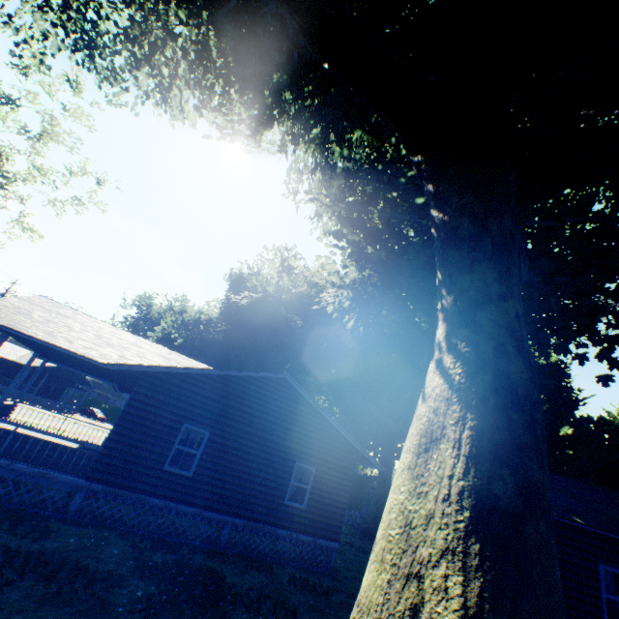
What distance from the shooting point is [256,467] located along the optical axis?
12445 mm

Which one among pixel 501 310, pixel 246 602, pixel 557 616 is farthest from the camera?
pixel 246 602

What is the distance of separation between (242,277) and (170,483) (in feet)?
84.3

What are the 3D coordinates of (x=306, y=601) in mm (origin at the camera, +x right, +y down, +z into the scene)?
(-103, 8848, 9391)

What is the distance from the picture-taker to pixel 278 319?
28219 millimetres

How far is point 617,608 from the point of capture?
52.5 feet

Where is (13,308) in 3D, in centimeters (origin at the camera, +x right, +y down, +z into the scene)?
(-1058, -5, 1105)

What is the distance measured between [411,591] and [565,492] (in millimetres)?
12292

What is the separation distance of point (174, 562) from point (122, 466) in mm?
3426

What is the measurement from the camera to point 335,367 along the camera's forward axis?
28016 millimetres

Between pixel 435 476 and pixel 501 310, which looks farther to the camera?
pixel 501 310

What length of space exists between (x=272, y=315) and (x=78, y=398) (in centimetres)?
5069

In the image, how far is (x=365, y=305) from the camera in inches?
626

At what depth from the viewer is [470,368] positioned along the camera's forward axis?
612 cm

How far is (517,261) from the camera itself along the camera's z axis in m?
7.79

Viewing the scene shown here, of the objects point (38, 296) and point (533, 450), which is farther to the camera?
point (38, 296)

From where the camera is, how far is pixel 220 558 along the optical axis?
10375mm

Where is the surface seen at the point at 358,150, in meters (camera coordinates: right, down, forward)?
(2.98, -9.72, 18.91)

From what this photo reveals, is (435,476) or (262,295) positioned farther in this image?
(262,295)

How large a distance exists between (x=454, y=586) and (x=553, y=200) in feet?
56.6

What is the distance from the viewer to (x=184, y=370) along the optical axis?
11547 millimetres

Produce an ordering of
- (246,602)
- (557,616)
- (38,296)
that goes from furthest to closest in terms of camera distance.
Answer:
(38,296) > (246,602) > (557,616)

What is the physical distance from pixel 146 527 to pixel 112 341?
706 centimetres
